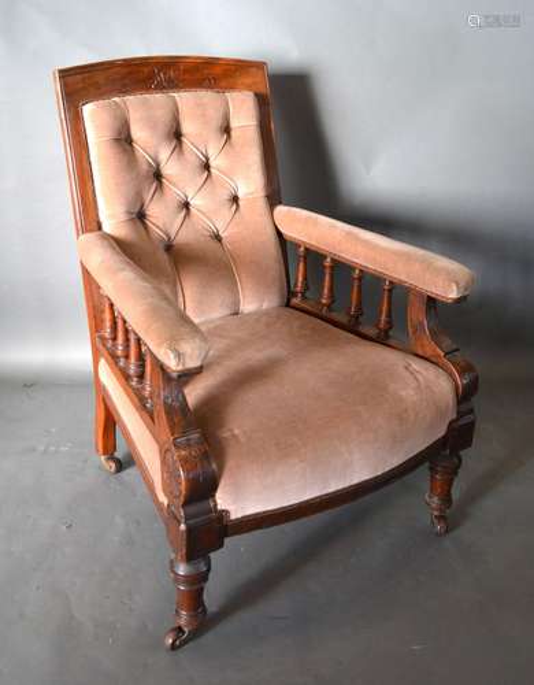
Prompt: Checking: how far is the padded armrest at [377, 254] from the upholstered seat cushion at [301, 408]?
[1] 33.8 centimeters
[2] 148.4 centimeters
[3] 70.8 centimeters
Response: [1] 33.8 centimeters

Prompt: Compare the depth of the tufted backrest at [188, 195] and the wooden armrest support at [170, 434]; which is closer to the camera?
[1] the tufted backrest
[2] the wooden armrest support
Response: [2] the wooden armrest support

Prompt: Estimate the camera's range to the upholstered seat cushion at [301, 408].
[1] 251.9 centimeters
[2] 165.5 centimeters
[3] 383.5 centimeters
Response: [2] 165.5 centimeters

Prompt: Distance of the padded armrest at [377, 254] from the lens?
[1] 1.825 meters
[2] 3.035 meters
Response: [1] 1.825 meters

